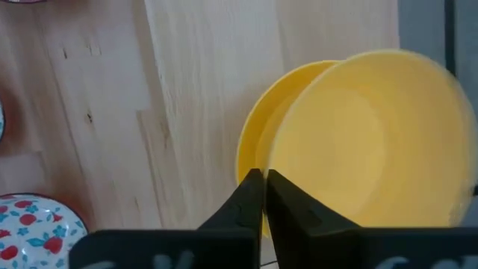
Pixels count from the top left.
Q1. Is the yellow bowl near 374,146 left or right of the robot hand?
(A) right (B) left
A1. (A)

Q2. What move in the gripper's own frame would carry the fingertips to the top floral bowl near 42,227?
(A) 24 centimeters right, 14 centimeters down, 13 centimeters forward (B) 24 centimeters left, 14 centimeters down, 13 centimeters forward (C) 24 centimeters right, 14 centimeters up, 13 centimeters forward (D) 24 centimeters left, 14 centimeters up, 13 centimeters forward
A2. (B)

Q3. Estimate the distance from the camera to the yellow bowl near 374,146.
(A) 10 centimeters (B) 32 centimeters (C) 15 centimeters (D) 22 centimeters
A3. (C)

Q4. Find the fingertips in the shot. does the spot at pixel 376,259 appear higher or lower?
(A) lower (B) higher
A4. (A)

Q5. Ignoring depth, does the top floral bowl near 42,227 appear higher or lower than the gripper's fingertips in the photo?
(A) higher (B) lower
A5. (B)

